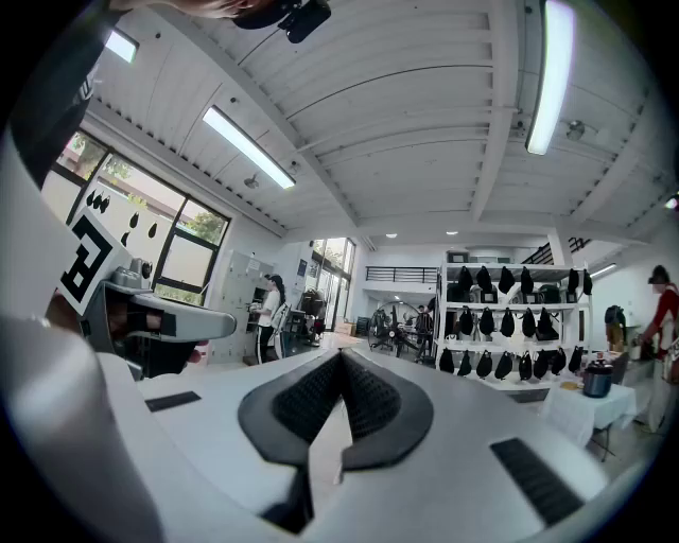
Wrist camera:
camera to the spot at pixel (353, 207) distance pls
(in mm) I'd estimate 2656 mm.
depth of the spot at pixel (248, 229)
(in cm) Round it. It's 306 cm away.
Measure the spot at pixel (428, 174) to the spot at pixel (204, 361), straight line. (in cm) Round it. My estimate is 406 cm.
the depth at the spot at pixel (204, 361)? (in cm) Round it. 176 cm or so.
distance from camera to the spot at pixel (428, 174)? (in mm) 1686 mm.
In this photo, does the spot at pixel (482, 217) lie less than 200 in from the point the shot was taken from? Yes.
